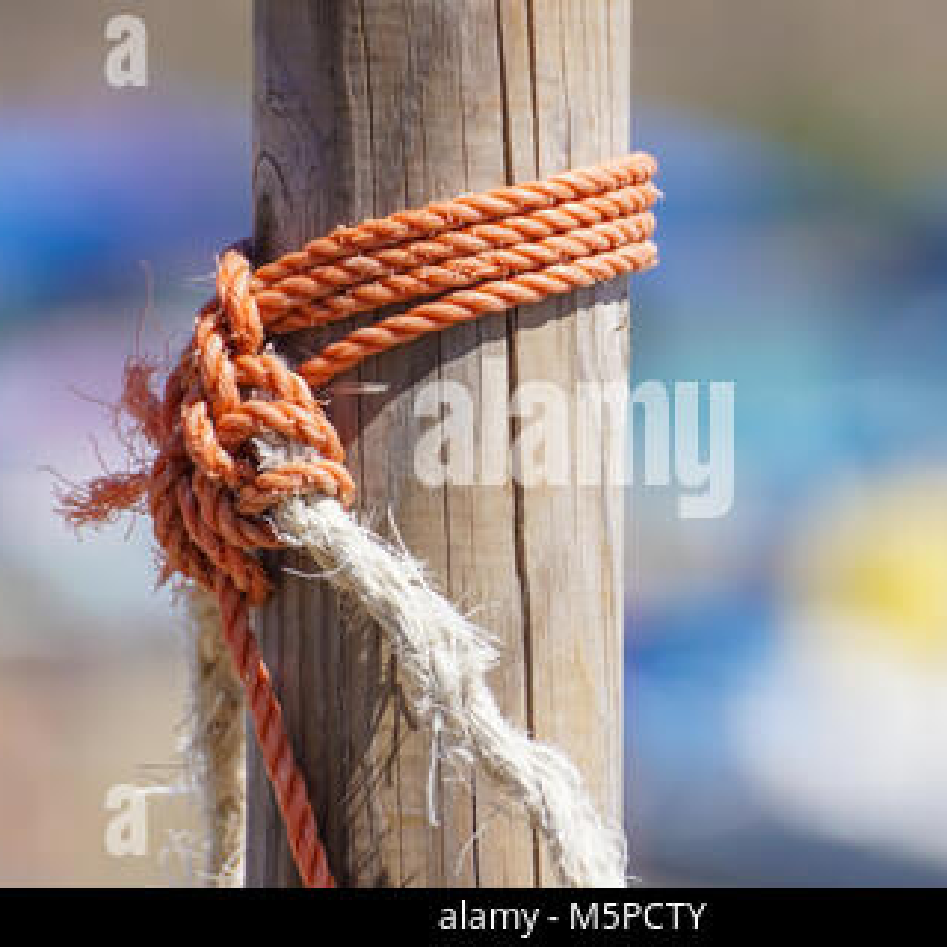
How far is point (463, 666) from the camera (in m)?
1.502
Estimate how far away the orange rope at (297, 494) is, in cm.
151.4
